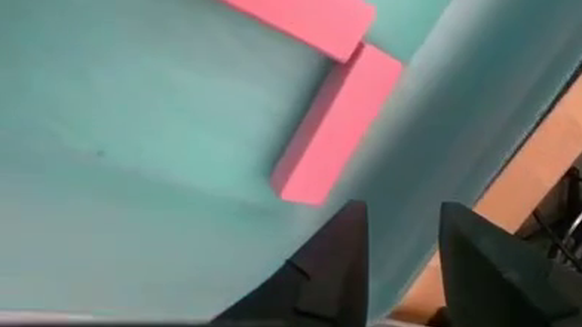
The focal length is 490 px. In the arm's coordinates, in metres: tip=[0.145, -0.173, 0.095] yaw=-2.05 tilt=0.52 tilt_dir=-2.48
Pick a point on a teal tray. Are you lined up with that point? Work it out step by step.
Teal tray: pixel (58, 101)
Going straight down, the gripper lands at: (254, 63)
Offset right in the picture ~ -0.068 m
Offset up in the picture ~ 0.001 m
Picture right, in the arm's axes = (cos(yaw), sin(yaw)) = (cos(-2.05), sin(-2.05)) = (-0.461, -0.887)
Picture up, in the arm's axes = (-sin(yaw), cos(yaw)) = (0.887, -0.461)
Move = offset right * picture right + offset up * picture up = -0.068 * (-0.461, -0.887) + 0.001 * (0.887, -0.461) = (0.032, 0.060) m
New position = tip + move = (0.145, -0.173) + (0.032, 0.060) = (0.177, -0.113) m
Distance to move = sqrt(0.032**2 + 0.060**2) = 0.068 m
Lined up (within 0.02 m)? 0.068 >= 0.02, so no
